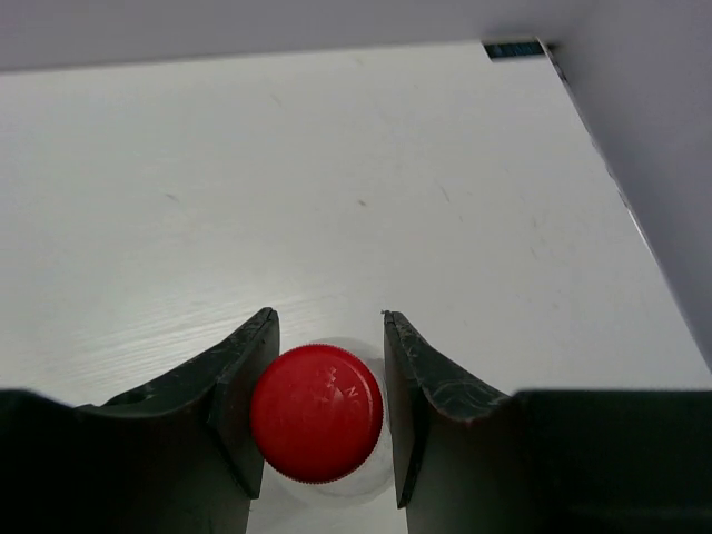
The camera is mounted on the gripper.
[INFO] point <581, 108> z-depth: 70.0 cm.
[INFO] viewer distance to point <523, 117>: 61.4 cm.
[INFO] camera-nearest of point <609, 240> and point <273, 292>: Point <273, 292>.
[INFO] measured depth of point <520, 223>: 55.6 cm.
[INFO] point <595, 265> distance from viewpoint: 56.8 cm.
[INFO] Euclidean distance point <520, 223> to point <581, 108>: 29.4 cm.
